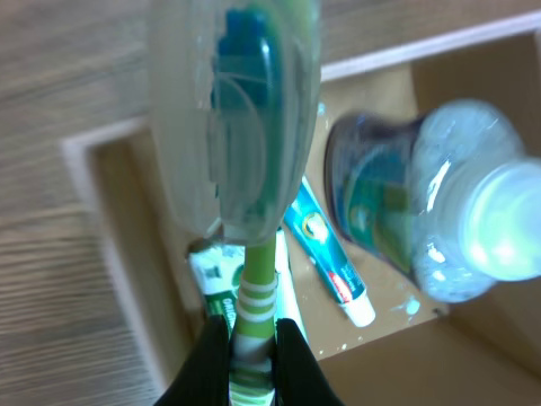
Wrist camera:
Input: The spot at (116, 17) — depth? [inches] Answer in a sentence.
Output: The distance between the lens and the spot at (116, 17) is 7.8 inches.
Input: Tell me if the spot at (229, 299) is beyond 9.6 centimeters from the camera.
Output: yes
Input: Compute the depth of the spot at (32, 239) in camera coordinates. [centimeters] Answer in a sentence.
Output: The camera is separated from the spot at (32, 239) by 21.0 centimeters.
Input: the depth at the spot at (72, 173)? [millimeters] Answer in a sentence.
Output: The estimated depth of the spot at (72, 173) from the camera is 208 millimeters.
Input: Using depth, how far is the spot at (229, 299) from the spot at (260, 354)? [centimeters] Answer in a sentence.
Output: In the real scene, the spot at (229, 299) and the spot at (260, 354) are separated by 13.0 centimeters, point to point.
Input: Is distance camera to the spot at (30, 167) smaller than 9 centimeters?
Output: no
